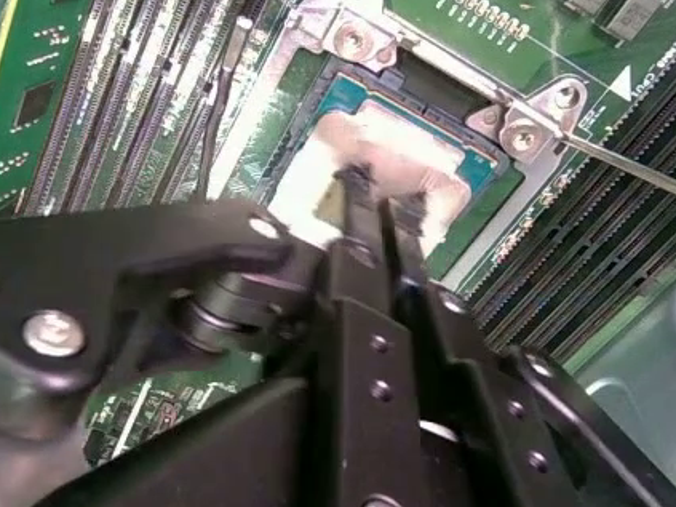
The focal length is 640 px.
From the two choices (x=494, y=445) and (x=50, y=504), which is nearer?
(x=50, y=504)

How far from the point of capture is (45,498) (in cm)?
5.8

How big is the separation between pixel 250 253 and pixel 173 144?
0.07 meters

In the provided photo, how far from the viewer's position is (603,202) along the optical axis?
0.17 m

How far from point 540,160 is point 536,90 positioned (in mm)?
18

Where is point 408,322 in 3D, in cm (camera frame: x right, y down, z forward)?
(1.3, 1.3, 12.2)

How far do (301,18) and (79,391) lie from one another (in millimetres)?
103

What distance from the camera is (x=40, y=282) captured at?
0.07 m

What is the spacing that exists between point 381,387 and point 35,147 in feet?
0.36

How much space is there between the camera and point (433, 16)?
14.2cm

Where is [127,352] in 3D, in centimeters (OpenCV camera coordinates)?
(-3.2, 1.5, 9.6)

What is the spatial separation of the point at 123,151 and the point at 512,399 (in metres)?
0.11

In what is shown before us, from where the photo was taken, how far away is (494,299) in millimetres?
185

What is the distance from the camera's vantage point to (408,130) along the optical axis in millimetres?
150

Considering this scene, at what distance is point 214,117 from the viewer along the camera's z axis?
0.15m

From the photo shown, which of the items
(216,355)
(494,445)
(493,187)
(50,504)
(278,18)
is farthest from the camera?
(493,187)

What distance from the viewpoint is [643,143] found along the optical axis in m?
0.16

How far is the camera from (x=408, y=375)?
8.9cm

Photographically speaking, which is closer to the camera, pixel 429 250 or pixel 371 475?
pixel 371 475

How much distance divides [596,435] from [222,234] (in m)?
0.07

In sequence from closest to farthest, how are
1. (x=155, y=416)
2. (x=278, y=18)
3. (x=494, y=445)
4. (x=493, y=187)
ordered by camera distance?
(x=494, y=445) < (x=278, y=18) < (x=493, y=187) < (x=155, y=416)

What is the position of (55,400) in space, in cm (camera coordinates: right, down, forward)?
(-2.9, 1.5, 6.4)

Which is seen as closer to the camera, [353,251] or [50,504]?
[50,504]
